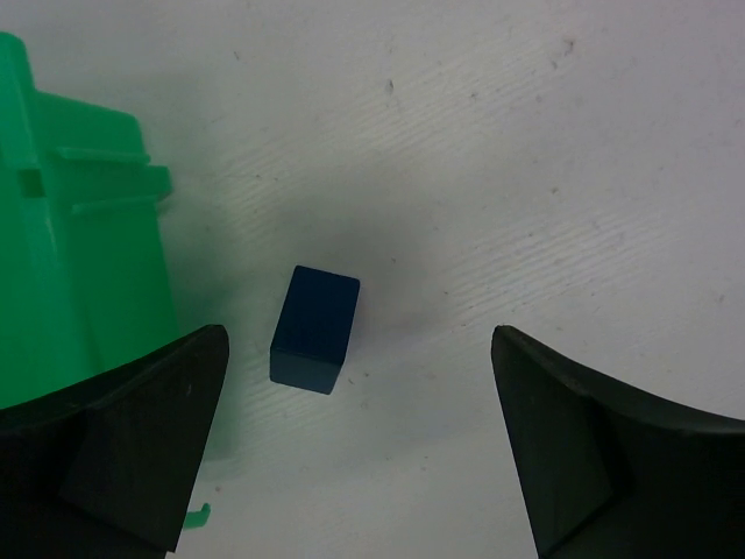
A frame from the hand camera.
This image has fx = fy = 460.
### If you were aiming the camera, would you swing it left or right to put the bright green plastic bin at pixel column 86, row 305 dead centre?
Left

### Would you be wrong to say the bright green plastic bin at pixel column 86, row 305 is in neither the centre nor the left of the picture?
Yes

